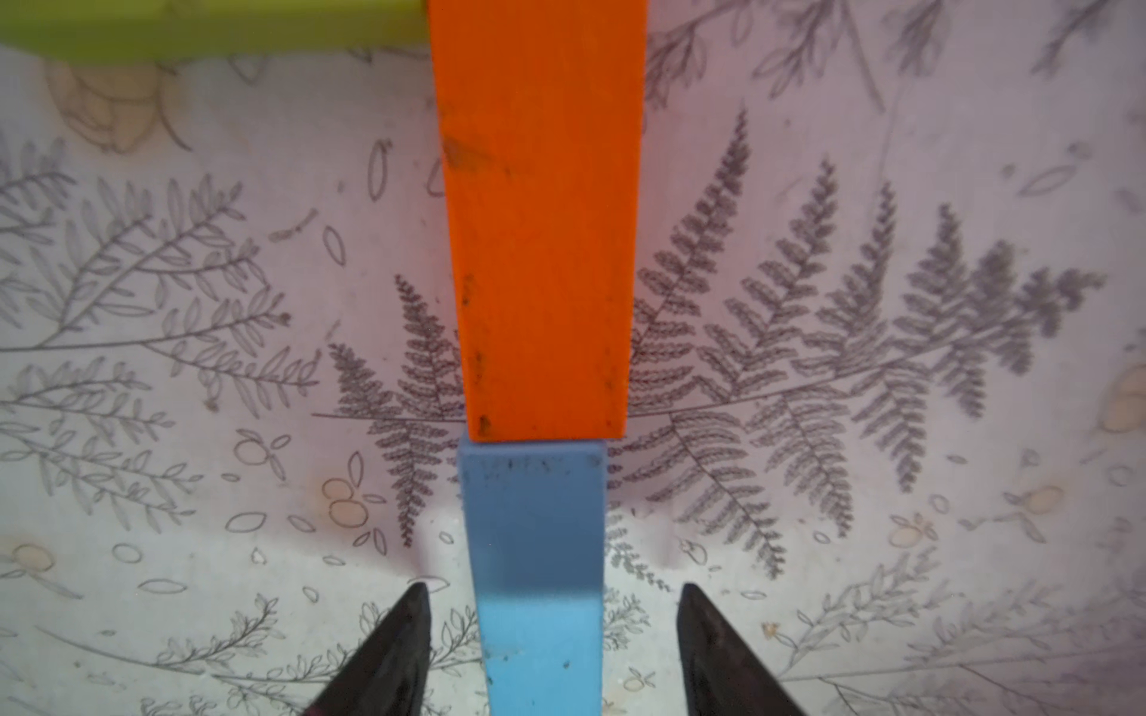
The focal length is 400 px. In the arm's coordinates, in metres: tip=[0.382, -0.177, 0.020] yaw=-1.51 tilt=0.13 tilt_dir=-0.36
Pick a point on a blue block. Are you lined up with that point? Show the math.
Blue block: pixel (536, 545)
Spot straight below the gripper: (558, 598)
Offset right in the image ≈ -0.005 m
Offset up in the image ≈ 0.022 m
Image right, in the arm's axes = (cos(yaw), sin(yaw)) = (cos(-1.51), sin(-1.51)) = (0.061, -0.998)
Image up, in the arm's axes = (-sin(yaw), cos(yaw)) = (0.998, 0.061)
Move = offset right × image right + offset up × image up = -0.005 × (0.061, -0.998) + 0.022 × (0.998, 0.061) = (0.022, 0.006) m
New position = tip + move = (0.382, -0.177) + (0.022, 0.006) = (0.404, -0.171) m
Distance to move = √(0.022² + 0.006²) = 0.023 m
Lined up (within 0.02 m)? 0.023 ≥ 0.02, so no
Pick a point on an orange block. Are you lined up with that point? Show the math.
Orange block: pixel (539, 216)
Spot straight below the gripper: (558, 598)
Offset right in the image ≈ -0.003 m
Offset up in the image ≈ 0.079 m
Image right, in the arm's axes = (cos(yaw), sin(yaw)) = (cos(-1.51), sin(-1.51)) = (0.061, -0.998)
Image up, in the arm's axes = (-sin(yaw), cos(yaw)) = (0.998, 0.061)
Move = offset right × image right + offset up × image up = -0.003 × (0.061, -0.998) + 0.079 × (0.998, 0.061) = (0.079, 0.008) m
New position = tip + move = (0.382, -0.177) + (0.079, 0.008) = (0.461, -0.169) m
Distance to move = √(0.079² + 0.008²) = 0.079 m
Lined up (within 0.02 m)? 0.079 ≥ 0.02, so no
